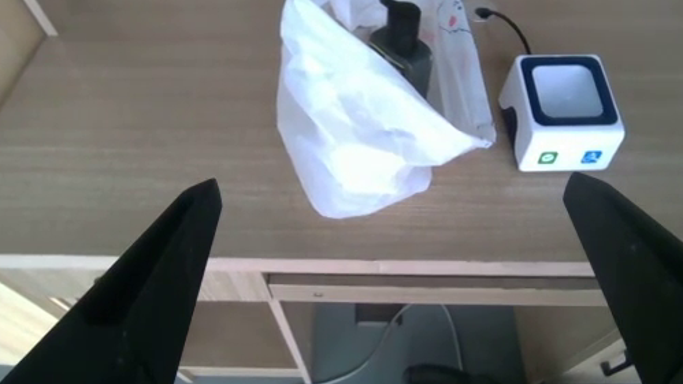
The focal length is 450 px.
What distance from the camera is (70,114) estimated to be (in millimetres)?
528

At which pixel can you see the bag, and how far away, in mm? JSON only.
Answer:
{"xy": [363, 119], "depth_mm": 343}

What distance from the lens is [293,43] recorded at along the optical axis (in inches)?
12.69

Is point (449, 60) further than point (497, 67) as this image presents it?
No

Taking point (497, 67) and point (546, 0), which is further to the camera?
point (546, 0)

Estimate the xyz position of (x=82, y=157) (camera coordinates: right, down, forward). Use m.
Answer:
(-0.278, -0.036, 0.489)

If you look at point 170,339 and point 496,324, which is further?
point 496,324

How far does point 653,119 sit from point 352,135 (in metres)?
0.398

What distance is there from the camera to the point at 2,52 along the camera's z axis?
553 mm

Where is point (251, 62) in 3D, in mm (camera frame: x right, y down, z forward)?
(-114, -162, 578)

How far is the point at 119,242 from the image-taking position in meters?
0.427

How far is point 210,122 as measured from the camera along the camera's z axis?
517 mm

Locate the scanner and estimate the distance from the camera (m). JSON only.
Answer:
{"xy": [568, 111], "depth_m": 0.445}

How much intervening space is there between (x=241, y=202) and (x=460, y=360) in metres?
0.792

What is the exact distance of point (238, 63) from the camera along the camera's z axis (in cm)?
57.6

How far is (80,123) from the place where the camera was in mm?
519

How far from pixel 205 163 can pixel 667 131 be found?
20.36 inches

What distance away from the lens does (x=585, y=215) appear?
0.116m

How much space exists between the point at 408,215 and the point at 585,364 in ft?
1.878
